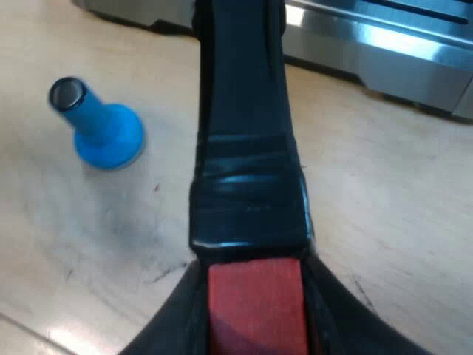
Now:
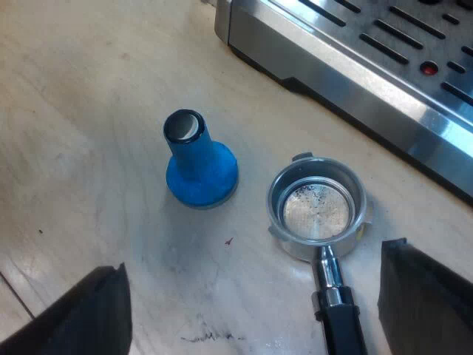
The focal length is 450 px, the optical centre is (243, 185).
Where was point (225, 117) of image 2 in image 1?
[112, 79]
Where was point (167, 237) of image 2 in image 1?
[99, 204]
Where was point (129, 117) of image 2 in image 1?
[22, 111]
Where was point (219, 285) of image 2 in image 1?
[160, 227]
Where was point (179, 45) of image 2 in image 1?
[45, 28]
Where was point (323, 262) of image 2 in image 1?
hidden
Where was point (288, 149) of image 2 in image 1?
[180, 88]
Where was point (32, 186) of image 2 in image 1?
out of view
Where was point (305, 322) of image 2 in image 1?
hidden
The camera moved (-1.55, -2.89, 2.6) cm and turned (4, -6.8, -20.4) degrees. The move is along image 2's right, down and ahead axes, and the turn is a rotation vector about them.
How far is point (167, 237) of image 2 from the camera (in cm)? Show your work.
Same point in image 1: (99, 204)
Lens distortion: small
Corrected for the turn = (99, 204) rotated by (-4, 6.8, 20.4) degrees = (152, 193)
Parallax in y = 193 − 237 = -44 px
Pixels from centre = 193 − 185 = 8 px
Depth = (focal length × move down − pixels from centre × move ahead) / parallax = (450 × (-2.89) − 8 × 2.6) / (-44) = (-1300.5 − 20.8) / (-44) = -1321.3 / (-44) = 30.0 cm
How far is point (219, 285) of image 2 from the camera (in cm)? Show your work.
Same point in image 1: (160, 227)
Lens distortion: small
Corrected for the turn = (160, 227) rotated by (-4, 6.8, 20.4) degrees = (198, 235)
Parallax in y = 235 − 285 = -50 px
Pixels from centre = 235 − 185 = 50 px
Depth = (focal length × move down − pixels from centre × move ahead) / parallax = (450 × (-2.89) − 50 × 2.6) / (-50) = (-1300.5 − 130) / (-50) = -1430.5 / (-50) = 28.6 cm
